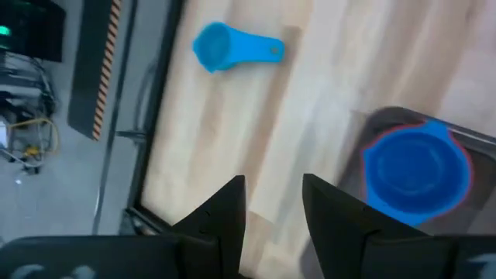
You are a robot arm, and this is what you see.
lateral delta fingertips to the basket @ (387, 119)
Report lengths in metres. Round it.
That's 0.11m right.
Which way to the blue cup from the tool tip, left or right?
The answer is right.
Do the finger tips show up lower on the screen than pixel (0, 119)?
Yes.
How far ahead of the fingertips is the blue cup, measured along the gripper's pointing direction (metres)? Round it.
0.14m.
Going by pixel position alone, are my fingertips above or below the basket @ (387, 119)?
The fingertips appear below the basket @ (387, 119) in the camera image.
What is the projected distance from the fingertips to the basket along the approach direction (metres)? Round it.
Roughly 0.12m.
